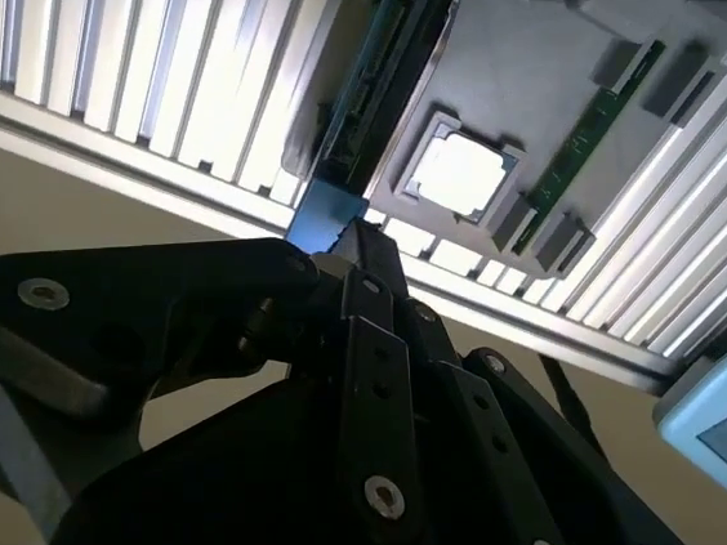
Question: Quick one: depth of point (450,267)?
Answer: 38.0cm

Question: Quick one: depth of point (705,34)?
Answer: 27.3cm

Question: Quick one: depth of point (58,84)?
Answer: 30.5cm

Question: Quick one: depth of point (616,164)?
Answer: 32.2cm

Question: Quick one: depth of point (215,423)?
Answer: 7.4cm

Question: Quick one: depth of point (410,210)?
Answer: 34.3cm

